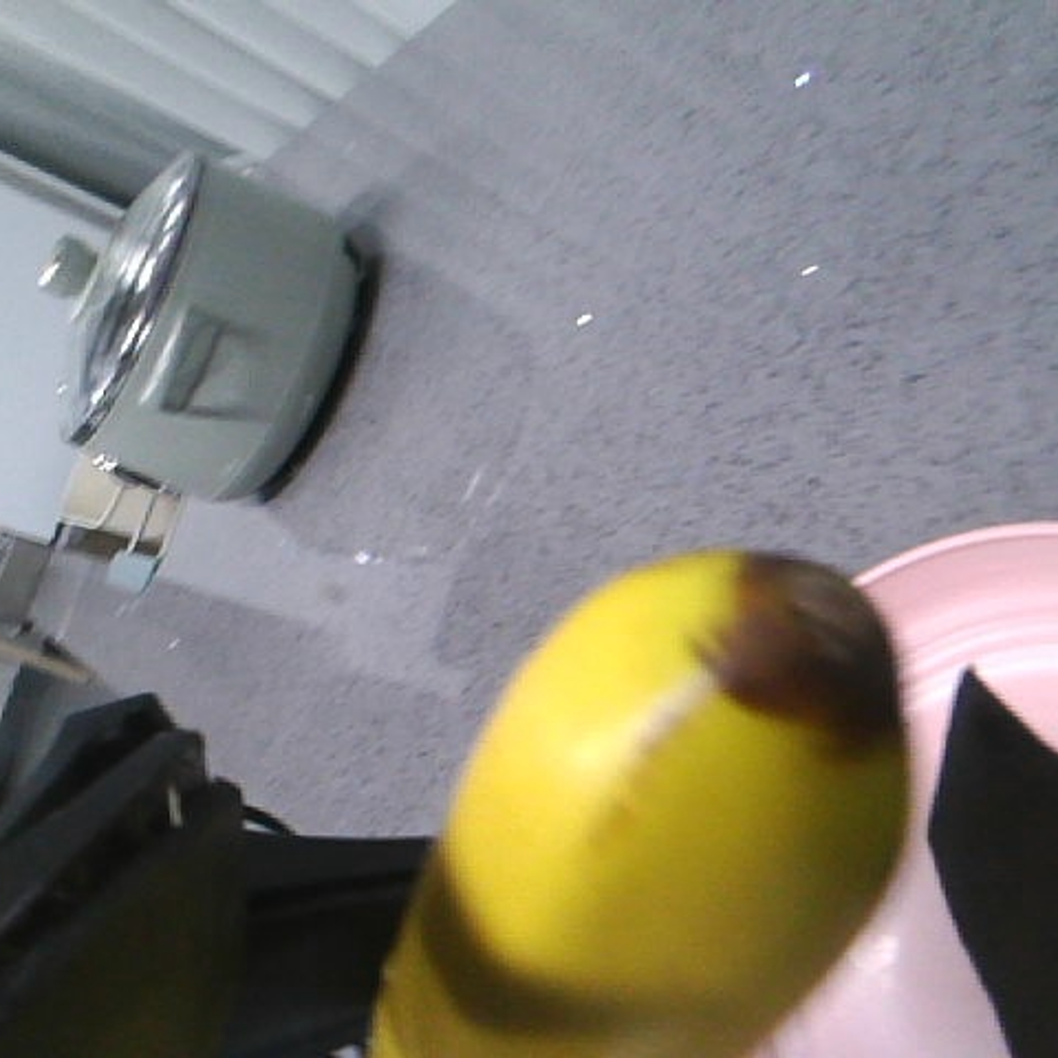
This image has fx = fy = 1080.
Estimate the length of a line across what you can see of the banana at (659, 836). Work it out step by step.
Actual size ≈ 4.1 cm
Edges: (469, 759), (863, 920)
Size in pixels = √((863 - 469)² + (920 - 759)²) = 426 px
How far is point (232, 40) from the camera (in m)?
1.142
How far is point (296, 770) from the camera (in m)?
0.606
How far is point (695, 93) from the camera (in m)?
0.519
